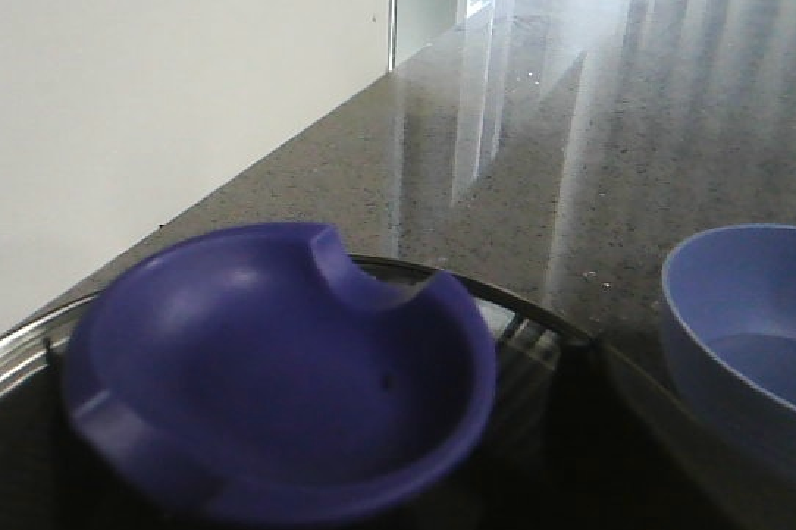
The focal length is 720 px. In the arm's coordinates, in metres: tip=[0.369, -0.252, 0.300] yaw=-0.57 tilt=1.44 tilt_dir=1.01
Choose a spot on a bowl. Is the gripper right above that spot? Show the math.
Bowl: pixel (257, 383)
Spot straight below the gripper: (339, 387)
Offset right in the picture ≈ -0.012 m
Offset up in the picture ≈ -0.007 m
Picture right, in the arm's axes = (cos(yaw), sin(yaw)) = (cos(-0.57), sin(-0.57)) = (0.842, -0.540)
Picture up, in the arm's axes = (-sin(yaw), cos(yaw)) = (0.540, 0.842)
Move = offset right × picture right + offset up × picture up = -0.012 × (0.842, -0.540) + (-0.007) × (0.540, 0.842) = (-0.014, 0.001) m
New position = tip + move = (0.369, -0.252) + (-0.014, 0.001) = (0.355, -0.251) m
Distance to move = √((-0.014)² + 0.001²) = 0.014 m
Lined up (within 0.02 m)? 0.014 < 0.02, so yes
